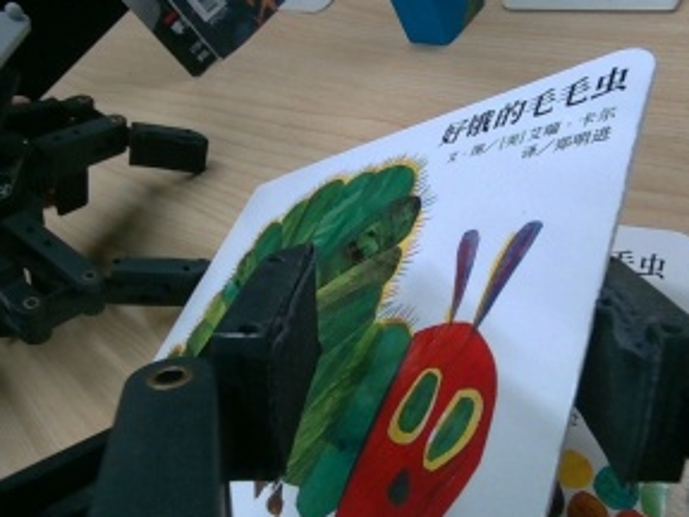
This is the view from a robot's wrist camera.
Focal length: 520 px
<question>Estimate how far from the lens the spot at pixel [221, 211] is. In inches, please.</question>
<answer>11 inches</answer>
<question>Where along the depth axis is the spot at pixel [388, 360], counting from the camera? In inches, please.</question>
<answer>4 inches</answer>
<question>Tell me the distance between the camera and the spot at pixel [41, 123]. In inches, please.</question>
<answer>10 inches</answer>
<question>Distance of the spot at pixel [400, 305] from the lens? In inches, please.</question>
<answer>4 inches</answer>
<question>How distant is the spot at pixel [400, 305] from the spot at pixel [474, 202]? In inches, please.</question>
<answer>1 inch</answer>
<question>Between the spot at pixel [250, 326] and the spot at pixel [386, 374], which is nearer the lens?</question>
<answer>The spot at pixel [250, 326]</answer>
